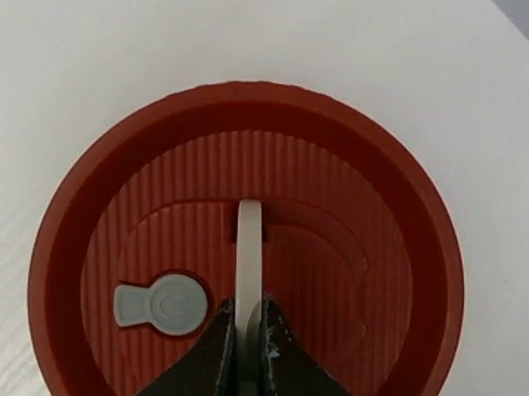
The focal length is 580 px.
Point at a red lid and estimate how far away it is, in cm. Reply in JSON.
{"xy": [362, 271], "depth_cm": 14.8}
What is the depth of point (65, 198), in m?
0.14
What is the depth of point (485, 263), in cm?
23.5
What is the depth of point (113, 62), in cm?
22.1
